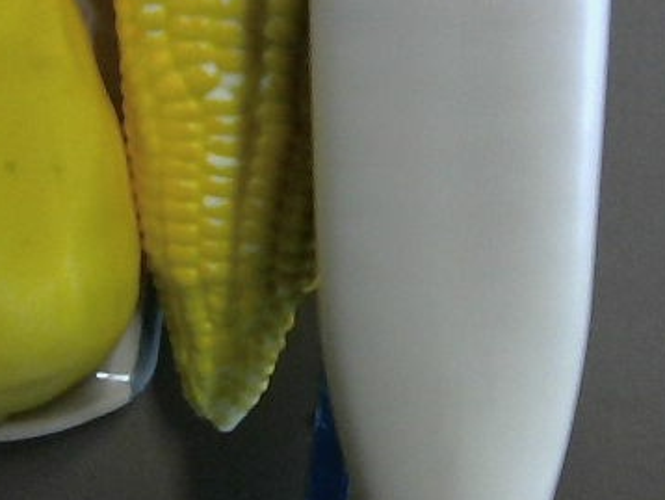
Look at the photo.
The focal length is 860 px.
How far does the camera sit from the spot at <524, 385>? approx. 10.1 centimeters
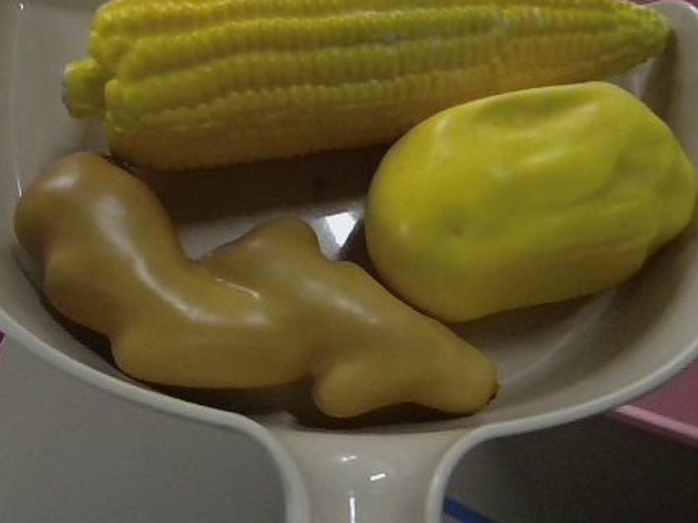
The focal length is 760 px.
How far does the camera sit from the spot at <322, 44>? approx. 19.9 centimeters
